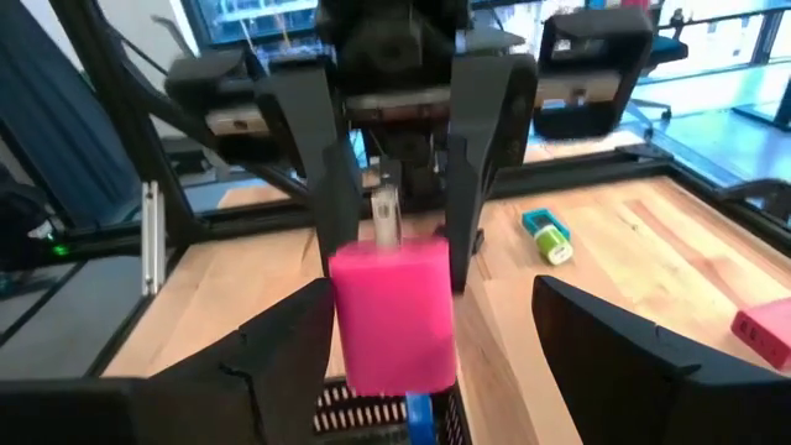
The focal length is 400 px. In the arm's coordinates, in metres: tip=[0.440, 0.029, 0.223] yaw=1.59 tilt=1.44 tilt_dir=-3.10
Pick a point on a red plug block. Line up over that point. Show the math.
Red plug block: pixel (761, 322)
Where the gripper would land: (442, 290)
Offset right in the image ~ 0.249 m
Offset up in the image ~ 0.159 m, after correcting for the viewing angle (in raw pixels, the point is below the landing spot)
Image right, in the arm's axes = (cos(yaw), sin(yaw)) = (cos(1.59), sin(1.59)) = (-0.019, 1.000)
Image up, in the arm's axes = (-sin(yaw), cos(yaw)) = (-1.000, -0.019)
Move = offset right * image right + offset up * image up = 0.249 * (-0.019, 1.000) + 0.159 * (-1.000, -0.019) = (-0.164, 0.246) m
Goal = tip + move = (0.440, 0.029) + (-0.164, 0.246) = (0.276, 0.275) m
Length of the move = sqrt((-0.164)**2 + 0.246**2) = 0.296 m
Lined up to begin with (within 0.02 m)? 0.296 >= 0.02, so no
